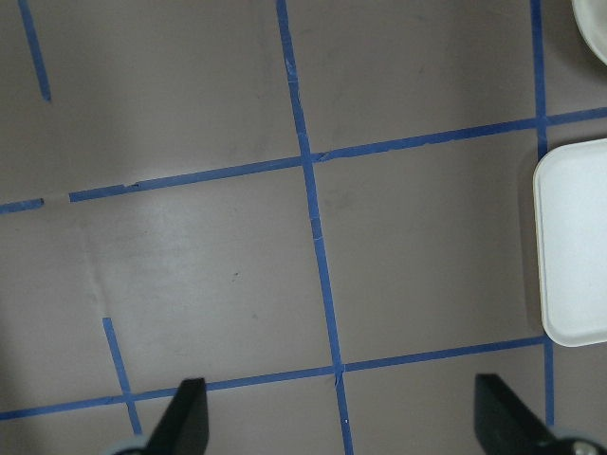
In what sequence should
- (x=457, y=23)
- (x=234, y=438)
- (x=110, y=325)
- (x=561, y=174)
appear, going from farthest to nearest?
1. (x=234, y=438)
2. (x=110, y=325)
3. (x=561, y=174)
4. (x=457, y=23)

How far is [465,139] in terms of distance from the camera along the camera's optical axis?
1.443ft

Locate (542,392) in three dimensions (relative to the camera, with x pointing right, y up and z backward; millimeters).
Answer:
(275, -189, -507)

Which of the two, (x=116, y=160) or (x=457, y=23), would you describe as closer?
(x=457, y=23)

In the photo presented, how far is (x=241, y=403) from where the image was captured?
51.2 cm

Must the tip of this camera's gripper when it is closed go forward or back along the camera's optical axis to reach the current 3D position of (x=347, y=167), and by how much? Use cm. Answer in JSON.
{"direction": "forward", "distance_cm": 28.6}

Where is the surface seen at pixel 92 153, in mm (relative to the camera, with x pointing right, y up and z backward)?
(-215, 77, -447)

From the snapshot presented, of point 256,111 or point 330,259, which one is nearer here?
point 256,111

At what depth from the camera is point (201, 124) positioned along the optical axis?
438mm

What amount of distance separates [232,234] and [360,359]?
0.661 ft

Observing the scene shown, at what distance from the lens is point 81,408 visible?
0.513 m

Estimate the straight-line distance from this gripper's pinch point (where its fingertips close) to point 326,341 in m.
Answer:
0.339

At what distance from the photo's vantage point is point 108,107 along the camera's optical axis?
0.436 m

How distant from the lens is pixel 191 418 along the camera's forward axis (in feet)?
0.417

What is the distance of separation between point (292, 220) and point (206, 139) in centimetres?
11.9

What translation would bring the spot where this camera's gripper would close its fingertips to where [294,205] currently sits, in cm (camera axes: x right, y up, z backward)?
(-2.3, 8.2, -29.6)

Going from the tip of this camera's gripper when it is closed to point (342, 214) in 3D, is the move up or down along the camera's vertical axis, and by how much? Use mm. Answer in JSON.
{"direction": "up", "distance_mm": 73}

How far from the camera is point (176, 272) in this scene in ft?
1.556

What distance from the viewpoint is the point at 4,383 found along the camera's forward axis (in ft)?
1.663

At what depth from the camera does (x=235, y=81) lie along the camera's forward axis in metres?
0.428

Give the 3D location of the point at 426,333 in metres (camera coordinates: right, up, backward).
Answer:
(0.135, -0.116, -0.489)

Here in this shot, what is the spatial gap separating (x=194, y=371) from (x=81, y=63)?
1.131ft

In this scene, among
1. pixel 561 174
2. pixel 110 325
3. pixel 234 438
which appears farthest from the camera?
pixel 234 438

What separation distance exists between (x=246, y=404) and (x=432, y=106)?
38.6 cm

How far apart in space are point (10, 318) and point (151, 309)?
0.160 metres

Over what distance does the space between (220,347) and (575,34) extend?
0.481 meters

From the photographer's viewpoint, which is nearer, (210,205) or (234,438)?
(210,205)
